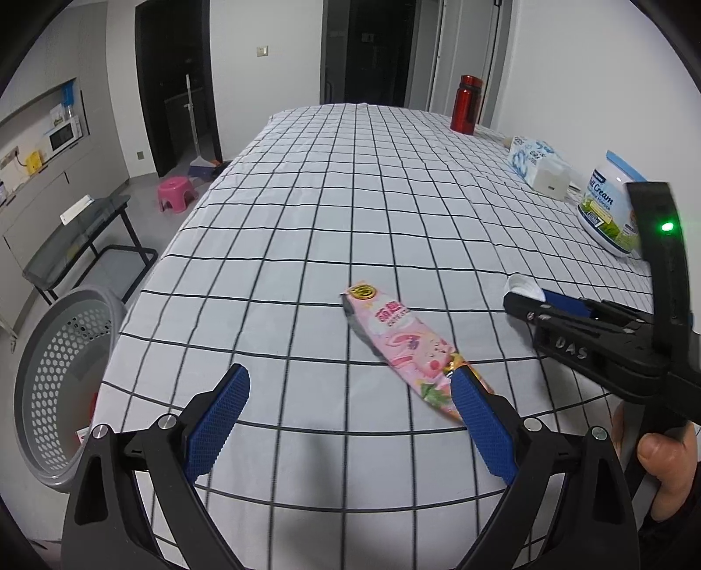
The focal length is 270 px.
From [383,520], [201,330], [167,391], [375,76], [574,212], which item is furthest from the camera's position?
[375,76]

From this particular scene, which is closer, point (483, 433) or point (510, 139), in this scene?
point (483, 433)

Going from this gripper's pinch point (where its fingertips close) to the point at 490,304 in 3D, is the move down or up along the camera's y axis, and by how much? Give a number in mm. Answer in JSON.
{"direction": "up", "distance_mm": 26}

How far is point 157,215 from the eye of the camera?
1591 millimetres

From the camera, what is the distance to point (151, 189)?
6.150 ft

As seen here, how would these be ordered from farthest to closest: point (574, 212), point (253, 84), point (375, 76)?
point (375, 76) > point (253, 84) > point (574, 212)

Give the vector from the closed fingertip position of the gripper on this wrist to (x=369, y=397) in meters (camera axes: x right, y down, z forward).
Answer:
(0.011, 0.029, 0.024)

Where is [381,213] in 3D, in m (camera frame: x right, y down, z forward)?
(0.033, -0.089, 0.287)

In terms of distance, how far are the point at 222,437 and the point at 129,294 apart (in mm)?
1536

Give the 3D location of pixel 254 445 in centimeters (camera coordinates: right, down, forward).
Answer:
(-5.6, 8.7, 13.0)

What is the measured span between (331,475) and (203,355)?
11.6cm

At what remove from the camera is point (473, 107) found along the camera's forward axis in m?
0.561

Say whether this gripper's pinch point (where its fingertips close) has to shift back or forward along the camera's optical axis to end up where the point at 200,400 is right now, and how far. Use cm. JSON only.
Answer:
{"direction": "back", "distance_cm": 5.1}

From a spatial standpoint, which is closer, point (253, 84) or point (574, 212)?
point (574, 212)

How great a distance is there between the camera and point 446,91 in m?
1.511

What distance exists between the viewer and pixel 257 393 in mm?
151

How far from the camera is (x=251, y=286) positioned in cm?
20.7

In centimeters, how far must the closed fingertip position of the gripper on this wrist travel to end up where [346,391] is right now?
3.6

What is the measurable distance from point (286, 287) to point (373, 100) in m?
3.607

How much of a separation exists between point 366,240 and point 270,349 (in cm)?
13.8

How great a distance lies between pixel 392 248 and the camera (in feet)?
0.814

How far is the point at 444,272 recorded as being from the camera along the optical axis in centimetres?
23.1

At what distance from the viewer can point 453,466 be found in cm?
12.5

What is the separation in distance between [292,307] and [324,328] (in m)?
0.031

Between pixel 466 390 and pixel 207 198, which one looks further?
pixel 207 198

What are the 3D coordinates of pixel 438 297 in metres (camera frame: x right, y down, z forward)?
(0.070, 0.003, 0.211)

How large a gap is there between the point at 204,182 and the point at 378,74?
8.132ft
